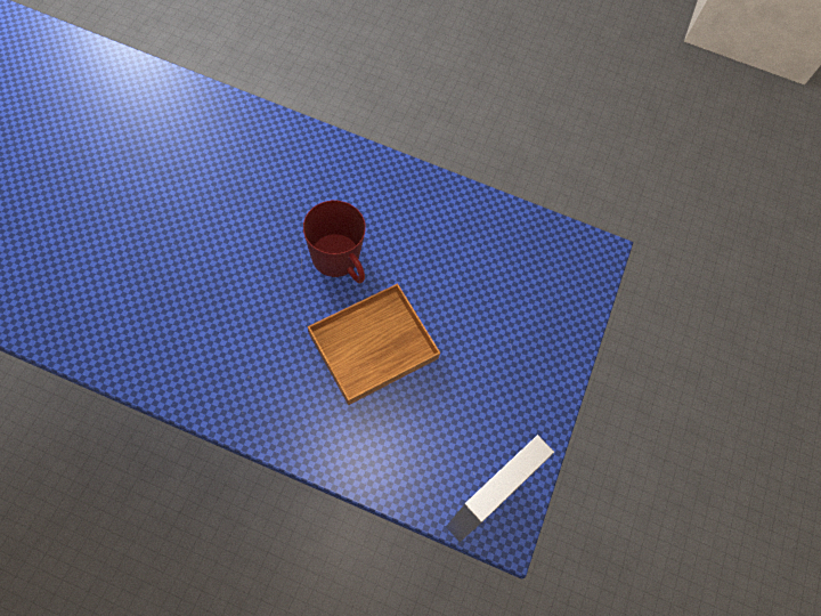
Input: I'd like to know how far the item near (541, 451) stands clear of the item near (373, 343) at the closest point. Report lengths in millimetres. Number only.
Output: 200
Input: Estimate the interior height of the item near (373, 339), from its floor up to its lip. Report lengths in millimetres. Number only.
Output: 23
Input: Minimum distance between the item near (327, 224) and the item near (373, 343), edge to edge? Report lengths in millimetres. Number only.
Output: 25
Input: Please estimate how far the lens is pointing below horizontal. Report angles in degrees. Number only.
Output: 65
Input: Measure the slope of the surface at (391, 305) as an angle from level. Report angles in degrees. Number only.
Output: 0
